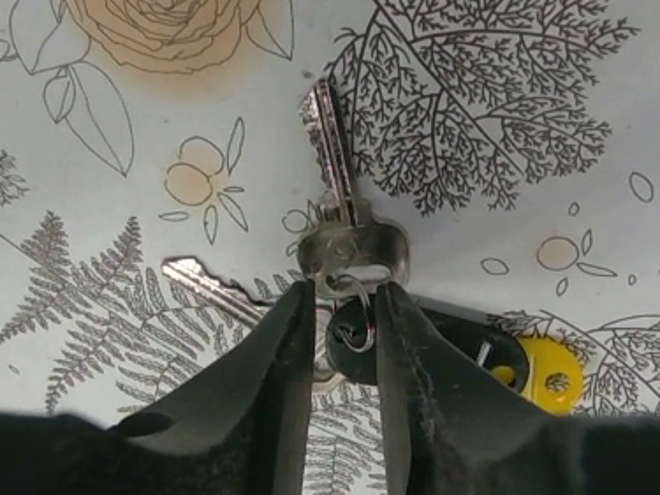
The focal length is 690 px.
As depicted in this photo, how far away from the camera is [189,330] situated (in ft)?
0.574

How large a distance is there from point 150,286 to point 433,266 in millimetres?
68

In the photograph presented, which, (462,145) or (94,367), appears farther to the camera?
(94,367)

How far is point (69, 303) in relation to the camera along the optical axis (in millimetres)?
174

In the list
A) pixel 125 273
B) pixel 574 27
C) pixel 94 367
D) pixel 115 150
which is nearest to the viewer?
pixel 574 27

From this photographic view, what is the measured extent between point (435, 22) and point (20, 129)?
8.9cm

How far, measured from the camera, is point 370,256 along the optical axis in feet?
0.485

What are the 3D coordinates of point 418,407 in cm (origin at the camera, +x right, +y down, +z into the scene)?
(1.1, 1.9, 8.3)

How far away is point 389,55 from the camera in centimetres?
12.7

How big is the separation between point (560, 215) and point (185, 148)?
8.0 centimetres

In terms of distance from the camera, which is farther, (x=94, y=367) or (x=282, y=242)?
(x=94, y=367)

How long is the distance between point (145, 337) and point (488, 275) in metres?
0.087

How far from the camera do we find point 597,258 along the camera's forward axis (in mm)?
149

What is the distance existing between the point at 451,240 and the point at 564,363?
0.044 m

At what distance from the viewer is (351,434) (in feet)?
0.630

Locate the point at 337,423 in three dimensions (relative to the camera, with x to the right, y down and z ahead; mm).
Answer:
(2, 48, 190)

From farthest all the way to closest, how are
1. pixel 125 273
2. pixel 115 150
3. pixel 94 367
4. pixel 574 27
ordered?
pixel 94 367, pixel 125 273, pixel 115 150, pixel 574 27

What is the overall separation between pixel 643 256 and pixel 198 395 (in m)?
0.105

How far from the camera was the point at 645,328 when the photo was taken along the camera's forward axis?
159mm

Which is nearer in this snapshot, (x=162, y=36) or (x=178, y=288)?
(x=162, y=36)

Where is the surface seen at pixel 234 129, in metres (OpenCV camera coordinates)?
(-0.019, -0.024, 0.140)

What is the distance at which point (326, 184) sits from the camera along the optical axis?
0.144m

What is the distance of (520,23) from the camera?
12.1 cm
